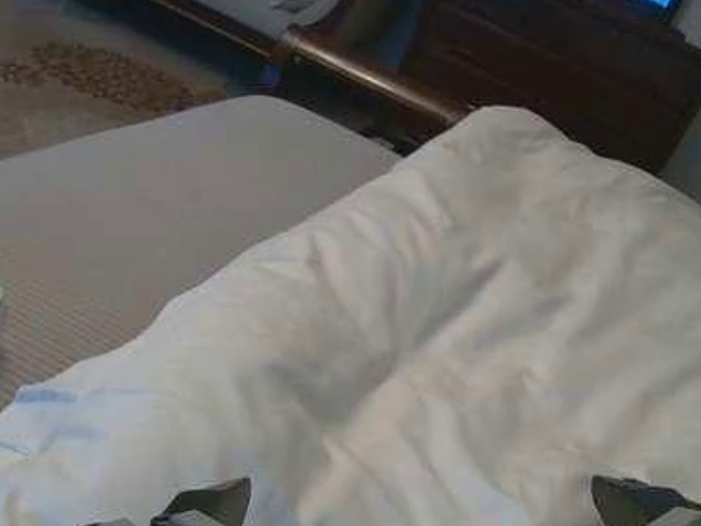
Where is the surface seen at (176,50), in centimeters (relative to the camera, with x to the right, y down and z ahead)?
(-72.7, -88.6, 326.3)

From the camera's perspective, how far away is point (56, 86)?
2.450 metres

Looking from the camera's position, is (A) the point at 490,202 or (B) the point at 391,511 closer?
(B) the point at 391,511

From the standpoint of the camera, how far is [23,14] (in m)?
2.932

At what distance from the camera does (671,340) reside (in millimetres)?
786

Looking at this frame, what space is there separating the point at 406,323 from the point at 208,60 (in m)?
2.903

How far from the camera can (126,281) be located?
83.7 cm

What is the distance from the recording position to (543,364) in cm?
65.4

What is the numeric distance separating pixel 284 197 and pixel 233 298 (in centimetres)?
70.2

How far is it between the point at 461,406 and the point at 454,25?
2.647m

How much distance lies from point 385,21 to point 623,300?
2576 millimetres

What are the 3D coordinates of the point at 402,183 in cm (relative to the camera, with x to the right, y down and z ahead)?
(6.1, -8.9, 87.0)

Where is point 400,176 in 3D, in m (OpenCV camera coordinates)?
(0.060, -0.101, 0.895)

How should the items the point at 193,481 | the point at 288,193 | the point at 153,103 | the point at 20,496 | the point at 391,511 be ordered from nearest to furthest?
the point at 20,496, the point at 193,481, the point at 391,511, the point at 288,193, the point at 153,103

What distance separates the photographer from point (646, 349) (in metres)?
0.743

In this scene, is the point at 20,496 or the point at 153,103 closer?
the point at 20,496

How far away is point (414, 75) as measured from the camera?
308.1cm

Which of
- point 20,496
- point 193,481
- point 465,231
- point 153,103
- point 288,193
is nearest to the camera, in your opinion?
point 20,496

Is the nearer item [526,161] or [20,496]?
[20,496]

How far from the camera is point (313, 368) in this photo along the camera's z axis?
1.551ft

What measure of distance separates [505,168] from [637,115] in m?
1.870

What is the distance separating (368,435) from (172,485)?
171mm

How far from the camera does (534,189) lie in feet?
3.806
